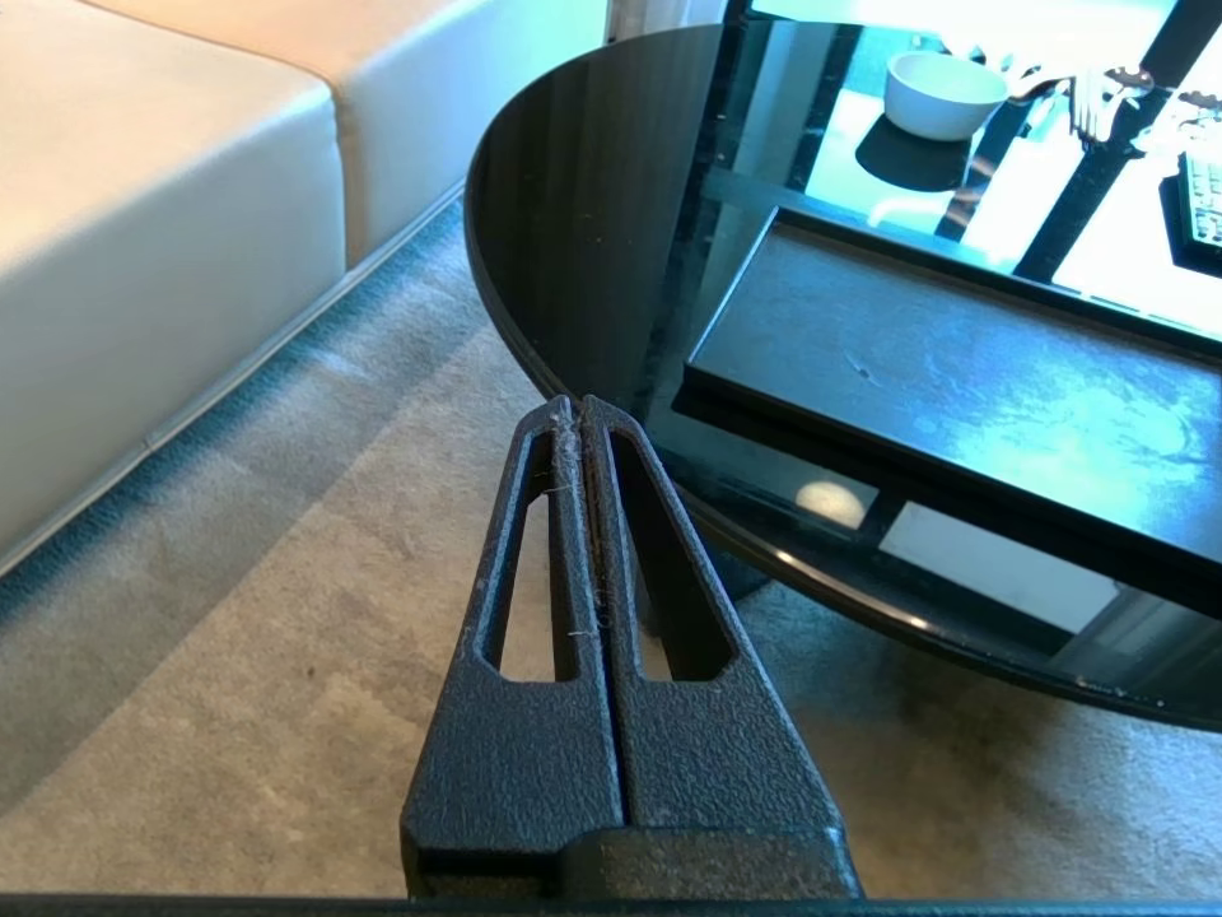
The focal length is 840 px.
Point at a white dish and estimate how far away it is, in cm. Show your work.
Position in the image: (942, 91)
Edges: (885, 88), (996, 106)
Span in pixels = sqrt((996 - 885)**2 + (106 - 88)**2) = 112 px
Physical span ~ 10.6 cm
Distance from the camera = focal length * physical span / span in pixels = 840 * 10.6 / 112 = 79.5 cm
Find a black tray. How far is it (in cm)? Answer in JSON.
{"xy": [1049, 415], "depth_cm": 55.8}
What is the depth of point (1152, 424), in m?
0.555
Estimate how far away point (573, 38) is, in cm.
147.5
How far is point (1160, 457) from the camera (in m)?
0.532
